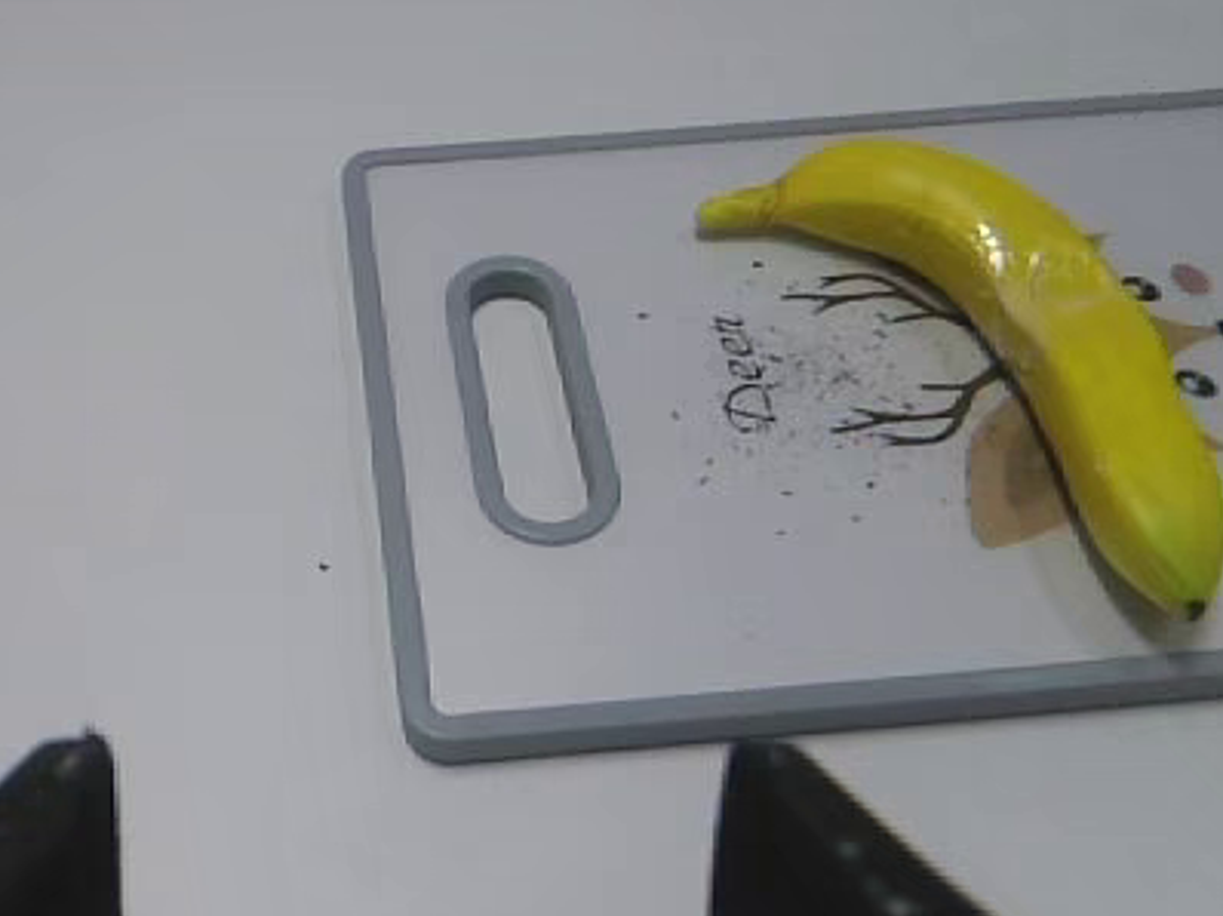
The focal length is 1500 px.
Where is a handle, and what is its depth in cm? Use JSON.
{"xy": [487, 281], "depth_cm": 47.7}
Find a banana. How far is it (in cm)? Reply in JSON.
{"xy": [923, 207], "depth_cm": 45.3}
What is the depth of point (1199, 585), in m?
0.37
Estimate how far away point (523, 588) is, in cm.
40.4
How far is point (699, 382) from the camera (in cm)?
44.8
